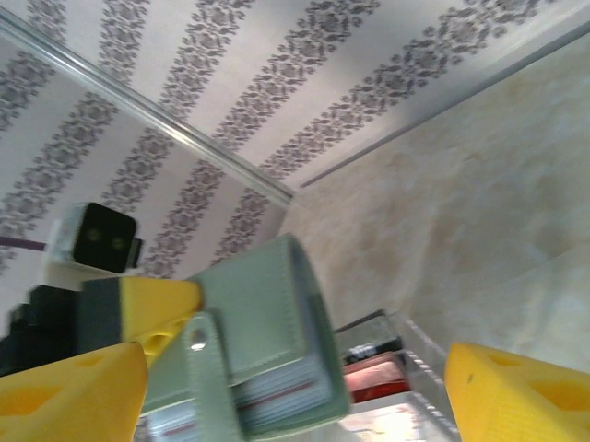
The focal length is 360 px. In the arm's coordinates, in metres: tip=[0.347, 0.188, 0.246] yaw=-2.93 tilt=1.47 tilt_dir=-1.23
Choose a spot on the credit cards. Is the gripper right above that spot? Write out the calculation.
Credit cards: pixel (281, 398)
Going straight down, the gripper lands: below the picture
Offset right in the picture ≈ -0.054 m
Offset up in the picture ≈ 0.026 m
Picture right, in the arm's axes = (cos(yaw), sin(yaw)) = (cos(-2.93), sin(-2.93)) = (-0.978, -0.210)
Picture up, in the arm's axes = (-sin(yaw), cos(yaw)) = (0.210, -0.978)
Move = offset right · picture right + offset up · picture up = -0.054 · (-0.978, -0.210) + 0.026 · (0.210, -0.978) = (0.058, -0.014) m
Target = tip + move = (0.347, 0.188) + (0.058, -0.014) = (0.405, 0.174) m
Distance to move = √(0.058² + (-0.014)²) = 0.060 m
Lined up (within 0.02 m)? 0.060 ≥ 0.02, so no
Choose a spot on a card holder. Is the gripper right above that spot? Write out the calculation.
Card holder: pixel (263, 318)
Going straight down, the gripper lands: below the picture
Offset right in the picture ≈ -0.040 m
Offset up in the picture ≈ 0.048 m
Picture right, in the arm's axes = (cos(yaw), sin(yaw)) = (cos(-2.93), sin(-2.93)) = (-0.978, -0.210)
Picture up, in the arm's axes = (-sin(yaw), cos(yaw)) = (0.210, -0.978)
Move = offset right · picture right + offset up · picture up = -0.040 · (-0.978, -0.210) + 0.048 · (0.210, -0.978) = (0.049, -0.039) m
Target = tip + move = (0.347, 0.188) + (0.049, -0.039) = (0.396, 0.149) m
Distance to move = √(0.049² + (-0.039)²) = 0.063 m
Lined up (within 0.02 m)? 0.063 ≥ 0.02, so no
